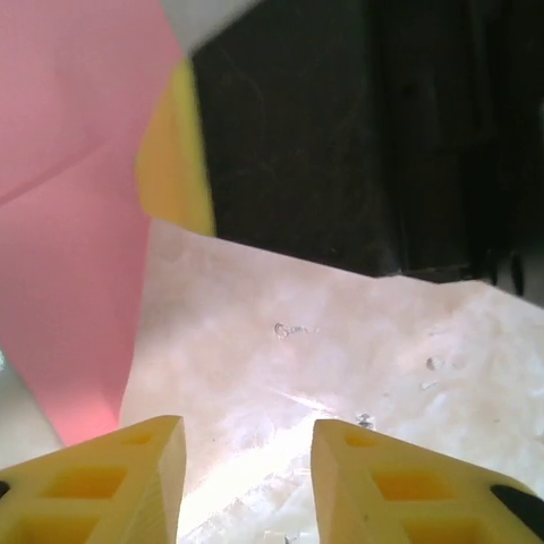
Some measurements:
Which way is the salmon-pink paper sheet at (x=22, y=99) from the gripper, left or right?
left
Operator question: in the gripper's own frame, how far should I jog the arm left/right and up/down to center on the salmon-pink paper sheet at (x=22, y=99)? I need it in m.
left by 0.076m, up by 0.060m
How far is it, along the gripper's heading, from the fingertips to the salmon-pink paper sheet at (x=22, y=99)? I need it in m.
about 0.089m
